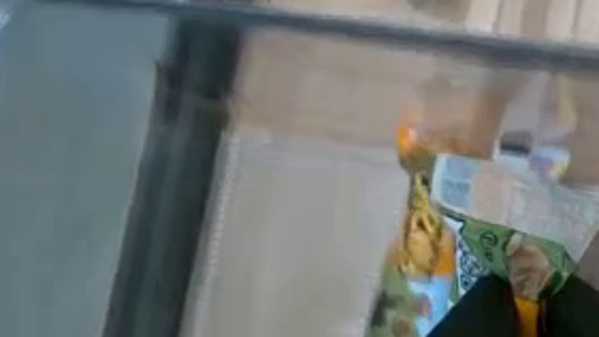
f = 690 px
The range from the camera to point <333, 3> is 26.9 cm.
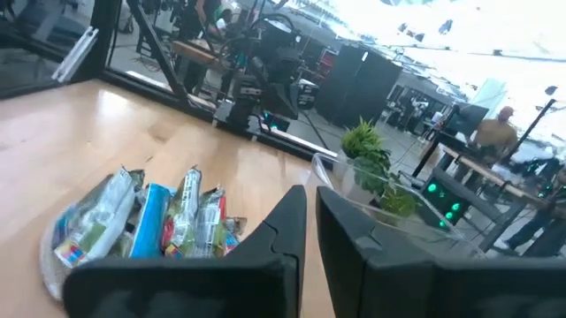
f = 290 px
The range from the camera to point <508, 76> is 397.1 cm.
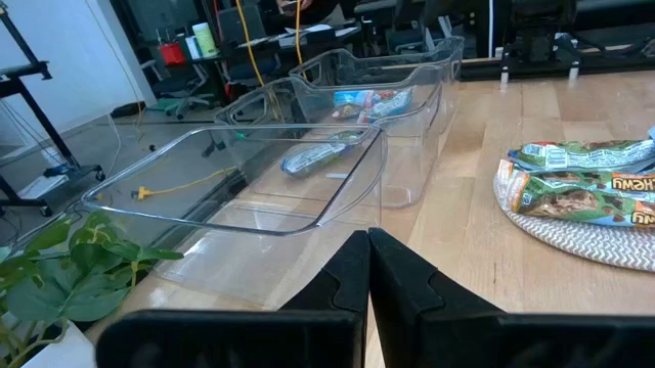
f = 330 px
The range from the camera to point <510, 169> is 32.4 cm.
